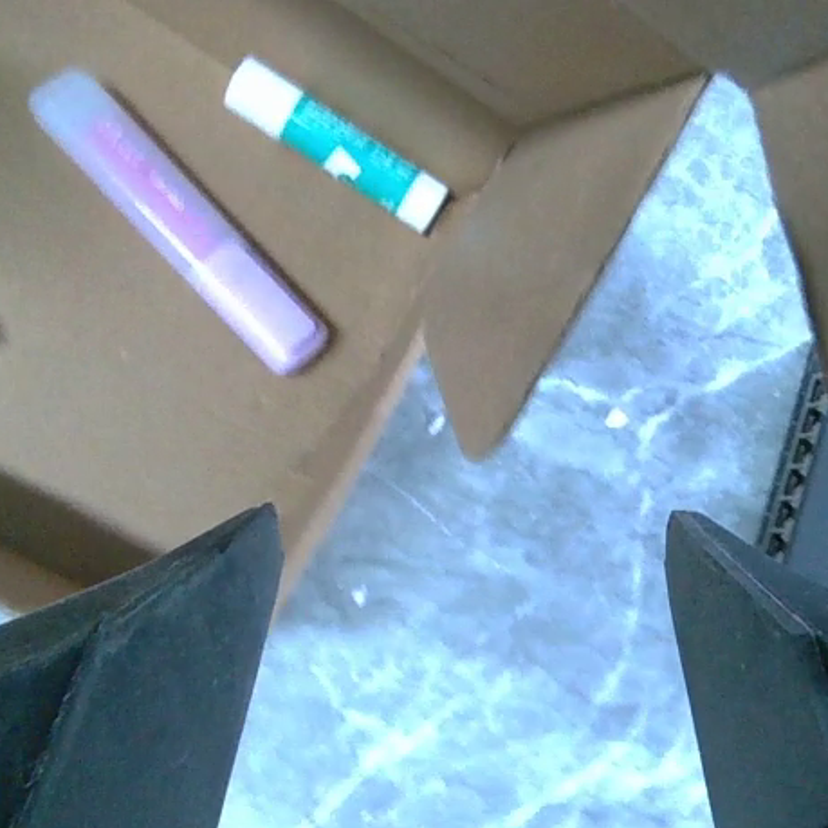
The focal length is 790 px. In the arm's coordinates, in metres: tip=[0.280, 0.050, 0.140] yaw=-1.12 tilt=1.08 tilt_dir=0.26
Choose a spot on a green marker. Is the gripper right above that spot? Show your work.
Green marker: pixel (267, 100)
Spot straight below the gripper: (363, 545)
Error right in the picture ≈ -0.041 m
Error up in the picture ≈ 0.150 m
Picture right, in the arm's axes = (cos(yaw), sin(yaw)) = (cos(-1.12), sin(-1.12)) = (0.436, -0.900)
Picture up, in the arm's axes = (-sin(yaw), cos(yaw)) = (0.900, 0.436)
Move = error right × picture right + error up × picture up = -0.041 × (0.436, -0.900) + 0.150 × (0.900, 0.436) = (0.117, 0.102) m
New position = tip + move = (0.280, 0.050) + (0.117, 0.102) = (0.397, 0.152) m
Distance to move = √(0.117² + 0.102²) = 0.155 m
Lined up (within 0.02 m)? 0.155 ≥ 0.02, so no
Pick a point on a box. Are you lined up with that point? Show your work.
Box: pixel (114, 428)
Spot straight below the gripper: (363, 545)
Error right in the picture ≈ -0.082 m
Error up in the picture ≈ 0.037 m
Picture right, in the arm's axes = (cos(yaw), sin(yaw)) = (cos(-1.12), sin(-1.12)) = (0.436, -0.900)
Picture up, in the arm's axes = (-sin(yaw), cos(yaw)) = (0.900, 0.436)
Move = error right × picture right + error up × picture up = -0.082 × (0.436, -0.900) + 0.037 × (0.900, 0.436) = (-0.002, 0.090) m
New position = tip + move = (0.280, 0.050) + (-0.002, 0.090) = (0.278, 0.140) m
Distance to move = √((-0.002)² + 0.090²) = 0.090 m
Lined up (within 0.02 m)? 0.090 ≥ 0.02, so no
